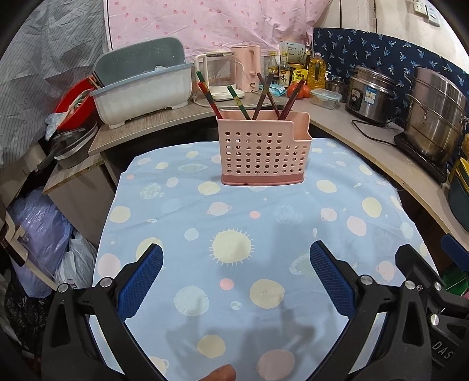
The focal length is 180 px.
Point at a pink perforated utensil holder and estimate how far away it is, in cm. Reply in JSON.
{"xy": [264, 151], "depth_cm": 33.2}
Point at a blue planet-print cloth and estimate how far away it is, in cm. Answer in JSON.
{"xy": [236, 294], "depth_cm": 21.8}
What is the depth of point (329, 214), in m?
0.32
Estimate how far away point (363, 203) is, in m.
0.33
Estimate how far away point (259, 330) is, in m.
0.18
